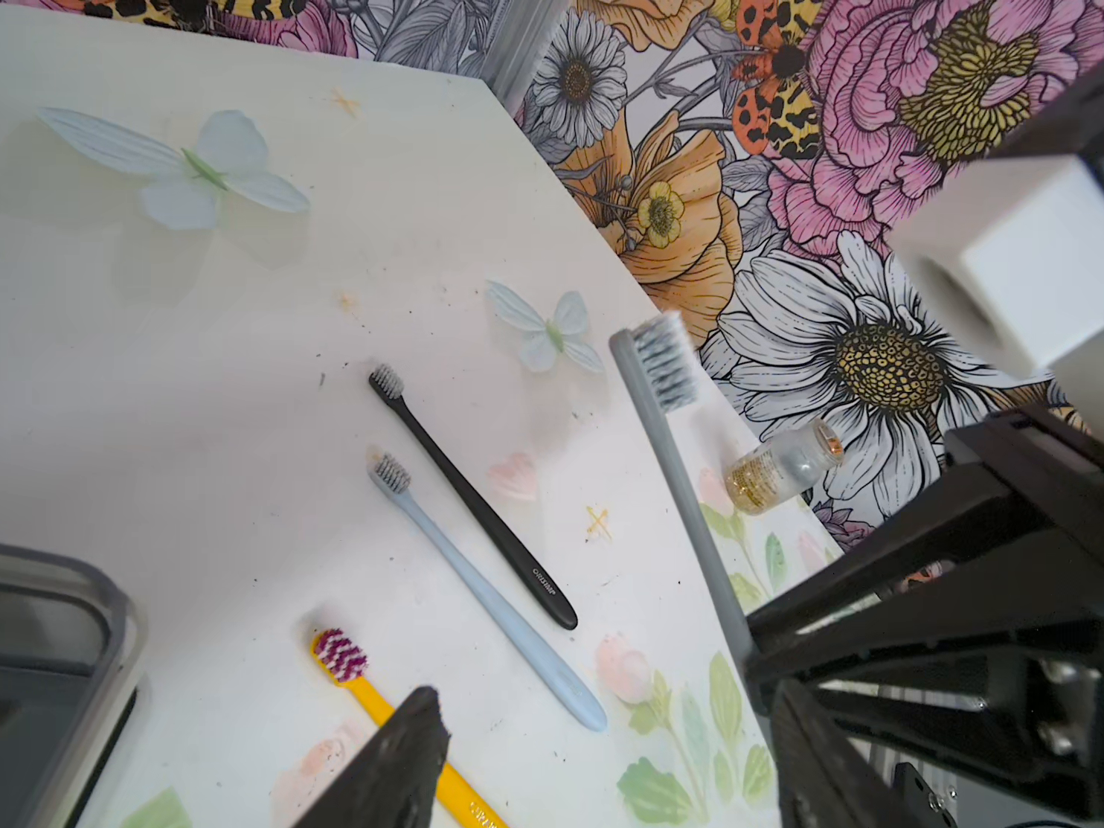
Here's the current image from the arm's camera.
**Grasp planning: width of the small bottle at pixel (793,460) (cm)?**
About 5.0 cm

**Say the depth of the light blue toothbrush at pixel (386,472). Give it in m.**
About 0.271 m

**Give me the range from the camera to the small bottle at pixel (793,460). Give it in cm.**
About 42.3 cm

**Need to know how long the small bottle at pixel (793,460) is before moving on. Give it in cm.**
About 10.2 cm

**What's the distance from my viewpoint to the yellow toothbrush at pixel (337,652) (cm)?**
About 21.2 cm

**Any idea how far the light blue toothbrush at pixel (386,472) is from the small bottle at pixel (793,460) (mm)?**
About 314 mm

